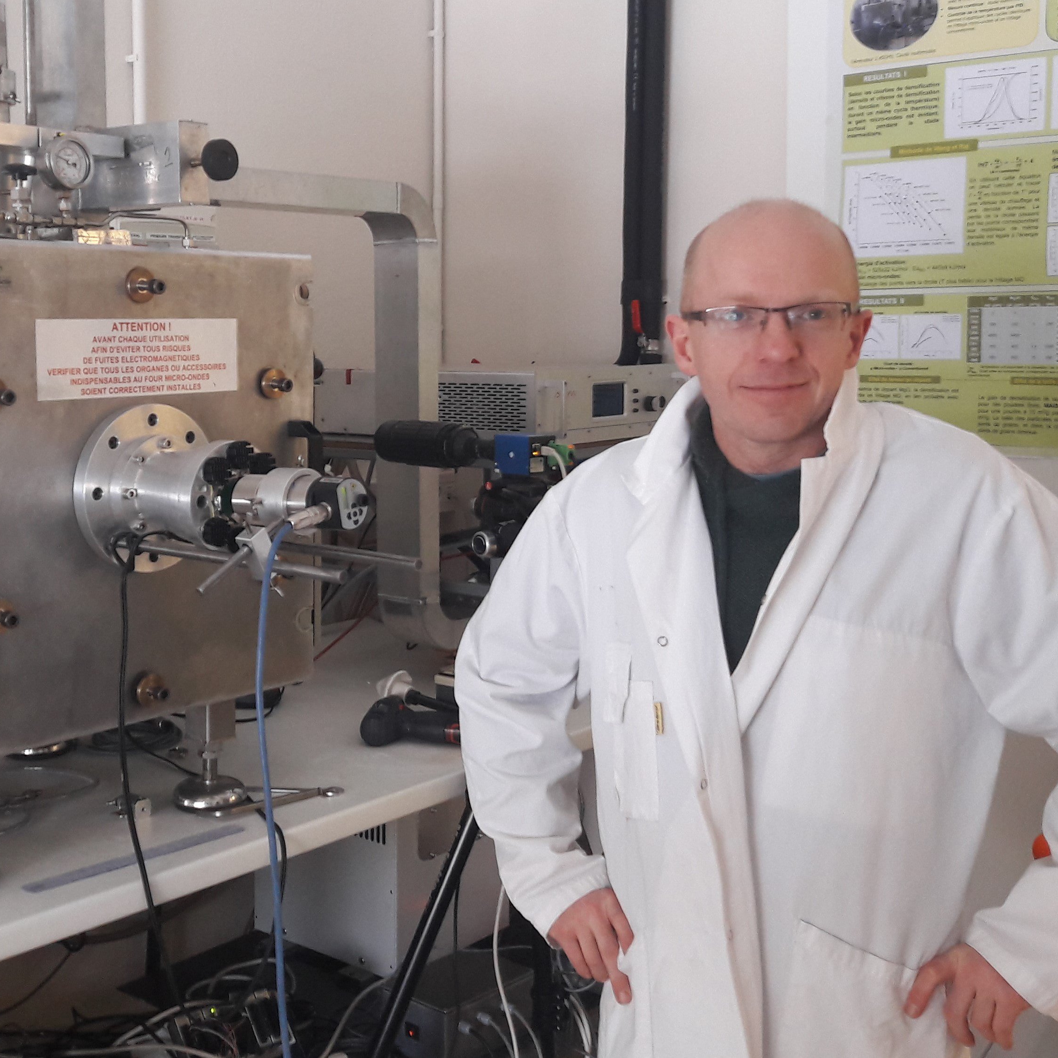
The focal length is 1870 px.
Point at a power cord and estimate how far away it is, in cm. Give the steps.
Position in the image: (269, 784)
Endpoints: (273, 532), (284, 1054)
Span in the image = sqrt((284 - 273)^2 + (1054 - 532)^2) = 522 px
Physical span: about 42.5 cm
Distance = focal length * physical span / span in the image = 1870 * 42.5 / 522 = 152.3 cm
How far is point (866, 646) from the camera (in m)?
1.456
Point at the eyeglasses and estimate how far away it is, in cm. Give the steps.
Position in the image: (758, 318)
Endpoints: (681, 318), (859, 310)
Span in the image = sqrt((859 - 681)^2 + (318 - 310)^2) = 178 px
Physical span: about 14.4 cm
Distance = focal length * physical span / span in the image = 1870 * 14.4 / 178 = 151.3 cm
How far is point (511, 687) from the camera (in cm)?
163.7
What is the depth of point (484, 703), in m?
1.639
